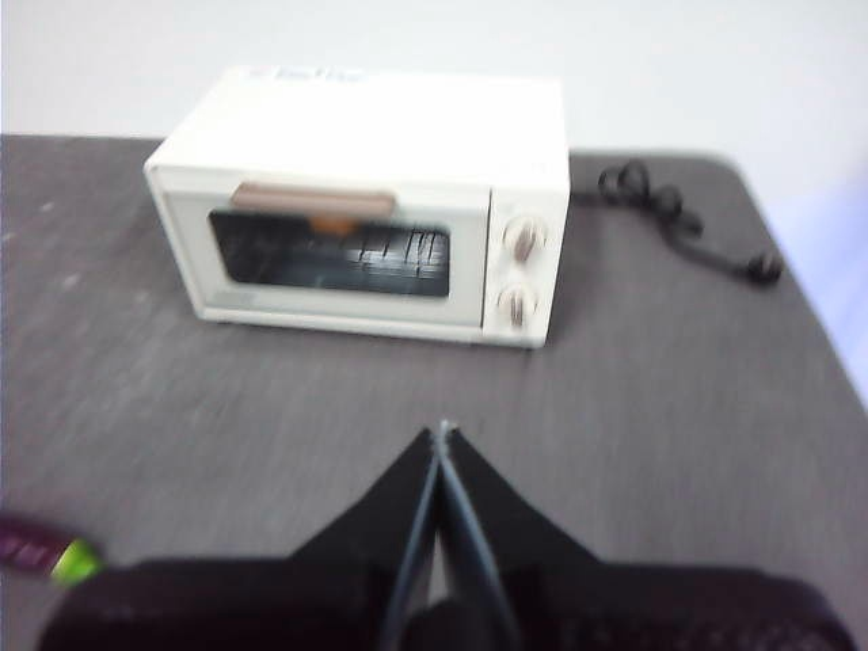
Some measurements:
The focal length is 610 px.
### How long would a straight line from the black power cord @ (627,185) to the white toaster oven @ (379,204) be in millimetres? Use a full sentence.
A string stretched from the black power cord @ (627,185) to the white toaster oven @ (379,204) would measure 458mm.

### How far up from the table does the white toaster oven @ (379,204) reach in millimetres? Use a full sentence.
The white toaster oven @ (379,204) stands 206mm high.

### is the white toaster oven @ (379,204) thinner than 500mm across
Yes

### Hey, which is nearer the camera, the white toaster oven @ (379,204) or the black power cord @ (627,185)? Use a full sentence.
Of the black power cord @ (627,185) and the white toaster oven @ (379,204), the one nearer the lens is the white toaster oven.

